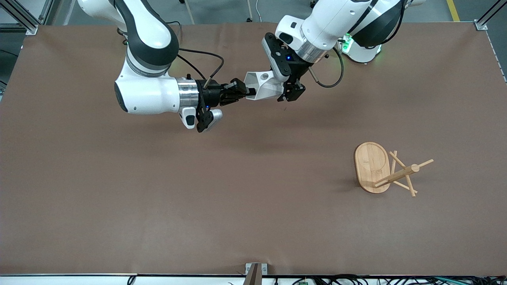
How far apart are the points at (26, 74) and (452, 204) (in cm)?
204.5
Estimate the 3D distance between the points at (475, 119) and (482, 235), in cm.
50.6
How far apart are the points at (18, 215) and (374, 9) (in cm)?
143.2
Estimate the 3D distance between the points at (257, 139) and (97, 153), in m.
0.71
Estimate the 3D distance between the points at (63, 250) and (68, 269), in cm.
7.5
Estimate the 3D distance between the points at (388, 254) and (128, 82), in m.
1.05
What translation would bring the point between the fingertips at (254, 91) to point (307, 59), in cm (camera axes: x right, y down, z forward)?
12.4, -3.9, -17.0
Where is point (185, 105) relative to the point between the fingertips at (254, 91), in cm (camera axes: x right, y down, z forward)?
-17.0, 6.3, -13.6
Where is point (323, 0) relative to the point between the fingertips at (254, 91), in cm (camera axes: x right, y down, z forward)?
13.4, -12.2, -27.0
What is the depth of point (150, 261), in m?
0.98
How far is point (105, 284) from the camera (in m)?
0.97
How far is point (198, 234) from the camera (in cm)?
101.6
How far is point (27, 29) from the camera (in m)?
1.39
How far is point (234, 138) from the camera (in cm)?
115.6
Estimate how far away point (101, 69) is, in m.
1.30
